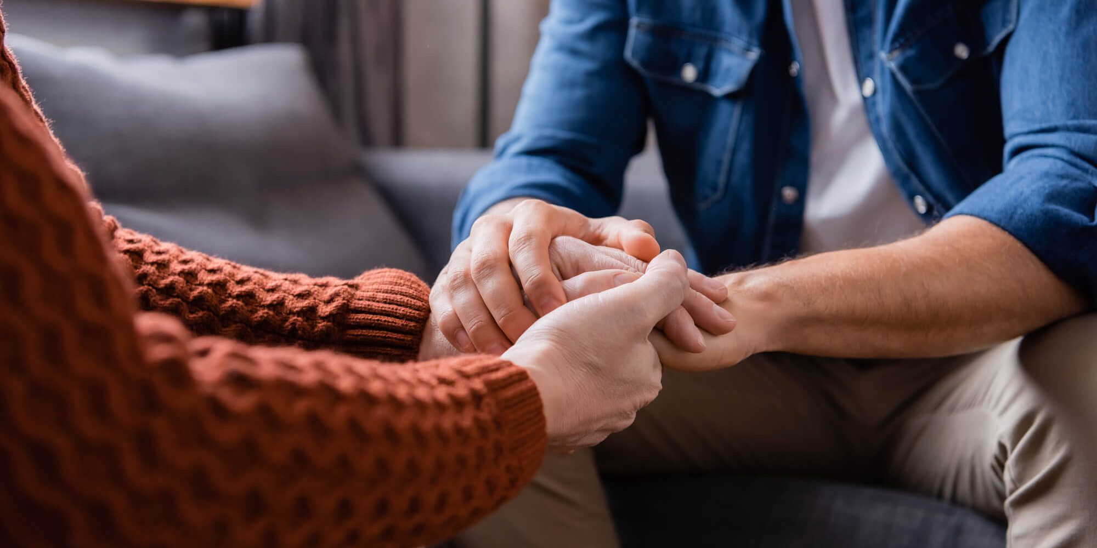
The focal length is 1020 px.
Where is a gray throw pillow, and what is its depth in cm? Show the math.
Pixel: (218, 155)
Edge pixels: (7, 37), (422, 261)
Size in pixels = sqrt((422 - 7)^2 + (261 - 37)^2) = 472 px
Physical size: about 48.0 cm
Depth = focal length * physical size / size in pixels = 1020 * 48.0 / 472 = 103.7 cm
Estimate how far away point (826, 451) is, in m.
0.800
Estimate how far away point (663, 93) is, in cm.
90.2
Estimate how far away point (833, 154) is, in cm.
87.9
